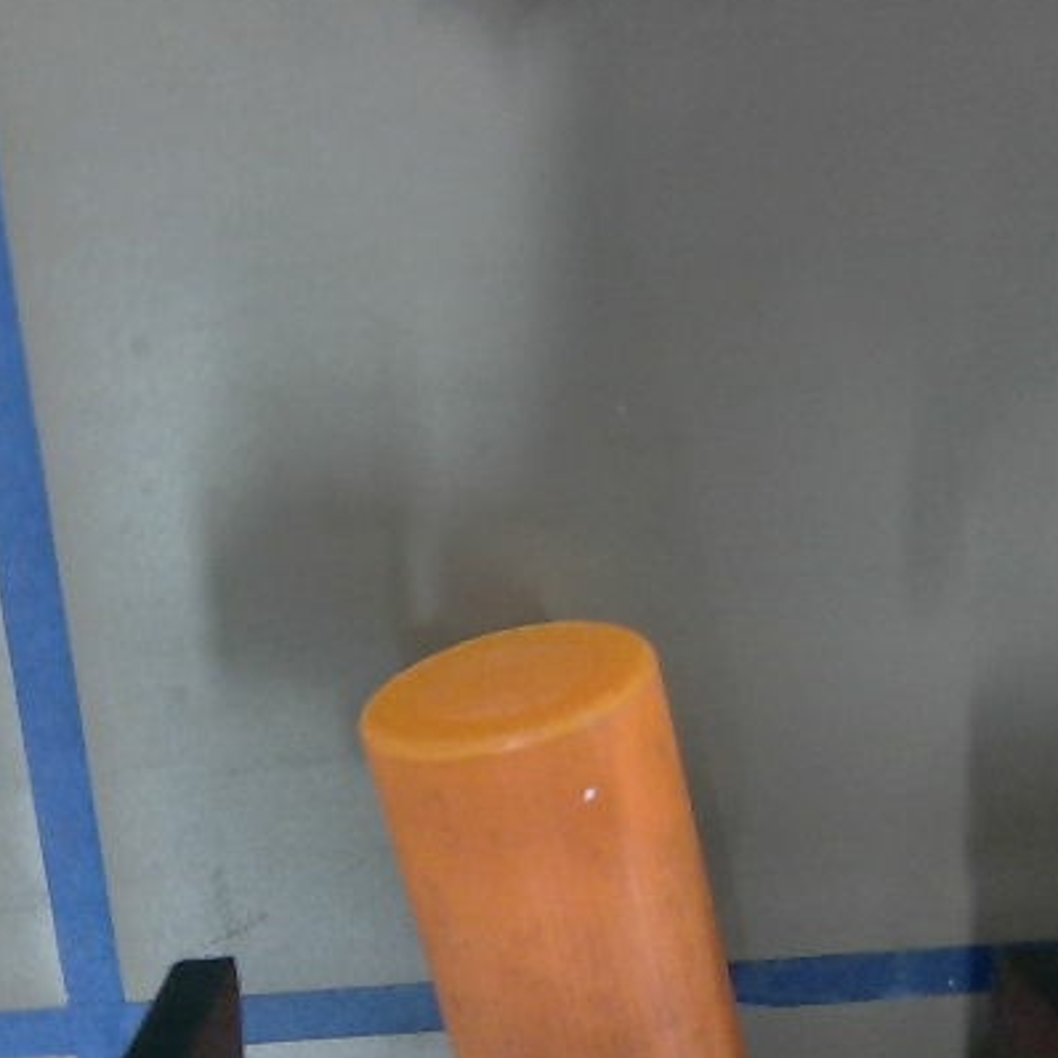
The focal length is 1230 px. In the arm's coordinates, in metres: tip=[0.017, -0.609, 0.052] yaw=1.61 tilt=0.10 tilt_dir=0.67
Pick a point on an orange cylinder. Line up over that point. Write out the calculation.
Orange cylinder: pixel (522, 753)
Spot straight below the gripper: (592, 926)
Gap right in the picture ≈ -0.009 m
Gap up in the picture ≈ 0.026 m
Picture right, in the arm's axes = (cos(yaw), sin(yaw)) = (cos(1.61), sin(1.61)) = (-0.039, 0.999)
Picture up, in the arm's axes = (-sin(yaw), cos(yaw)) = (-0.999, -0.039)
Move = gap right × picture right + gap up × picture up = -0.009 × (-0.039, 0.999) + 0.026 × (-0.999, -0.039) = (-0.026, -0.010) m
Goal = tip + move = (0.017, -0.609) + (-0.026, -0.010) = (-0.009, -0.619) m
Distance to move = √((-0.026)² + (-0.010)²) = 0.028 m
Lined up to begin with (within 0.02 m)? 0.028 ≥ 0.02, so no
